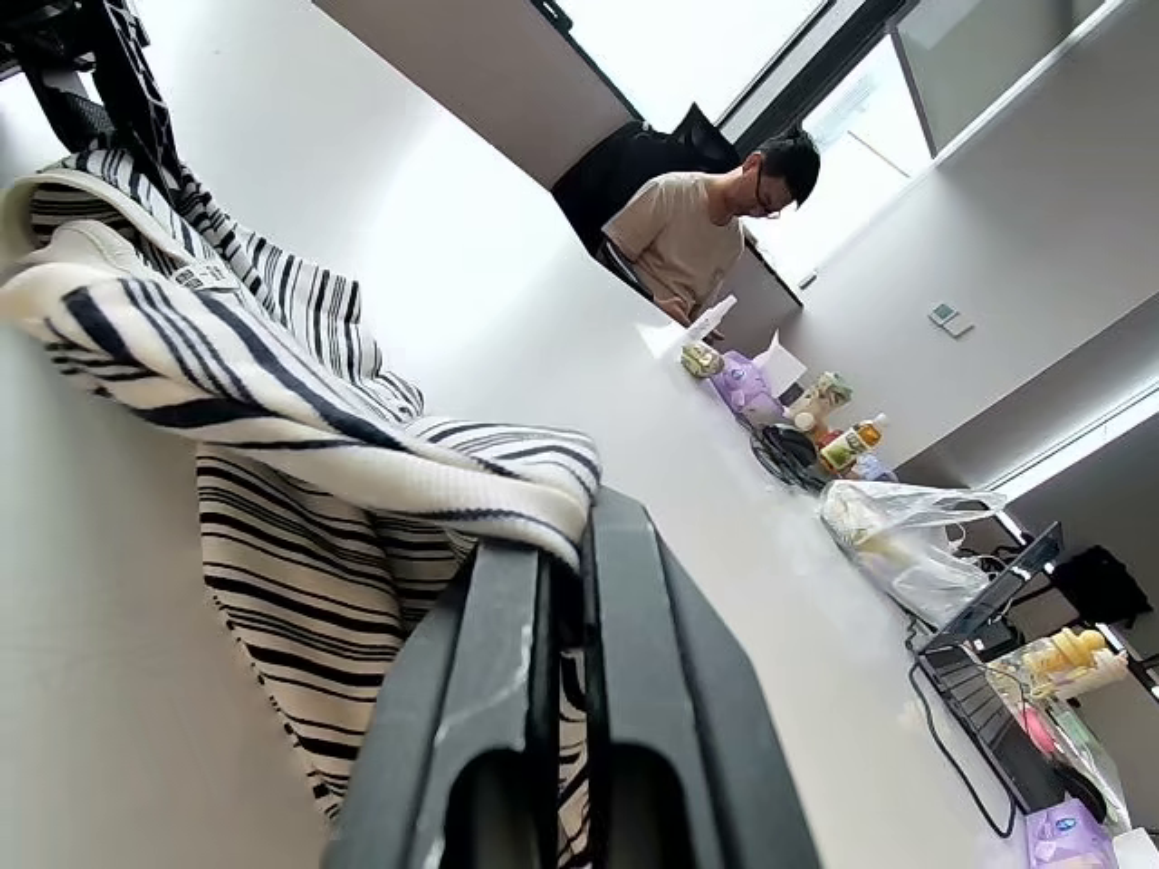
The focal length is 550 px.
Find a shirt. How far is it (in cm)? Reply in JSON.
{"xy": [681, 254], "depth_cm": 170.2}
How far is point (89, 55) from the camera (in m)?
0.223
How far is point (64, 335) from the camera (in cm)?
10.5
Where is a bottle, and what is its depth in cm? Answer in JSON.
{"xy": [855, 442], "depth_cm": 111.9}
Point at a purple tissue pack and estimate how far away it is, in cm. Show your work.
Position in the image: (1063, 837)
Edge pixels: (1027, 833), (1107, 833)
Size in pixels = 1107 − 1027 = 80 px
True size ≈ 7.6 cm
Distance = focal length × true size ÷ size in pixels = 550 × 7.6 ÷ 80 = 52.2 cm
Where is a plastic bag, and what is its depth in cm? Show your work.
Position in the image: (891, 525)
Edge pixels: (904, 606), (914, 488)
Size in pixels = √((914 − 904)² + (606 − 488)²) = 118 px
True size ≈ 17.5 cm
Distance = focal length × true size ÷ size in pixels = 550 × 17.5 ÷ 118 = 81.6 cm
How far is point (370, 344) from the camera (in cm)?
28.8
